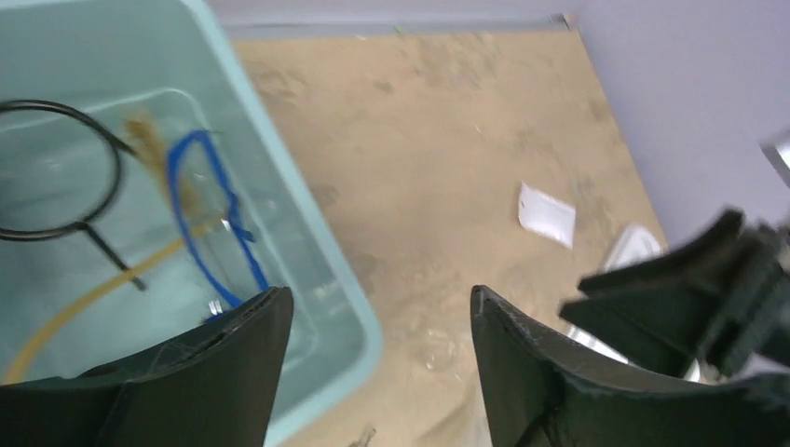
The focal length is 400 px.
Using screen coordinates where y increases downward, is the dy needed to move a cursor from the blue-framed goggles at (206, 217) to the amber hose at (88, 296) negative or positive?
Positive
Which side edge of the image is the small white paper at (547, 213) not close to, left or right?
Left
To protect a centred gripper from the amber hose at (88, 296), on which side should a bumper pad go, left or right?
Left
In a top-bottom mirrored copy of this photo, which side shows the blue-framed goggles at (206, 217), left or right?
Left
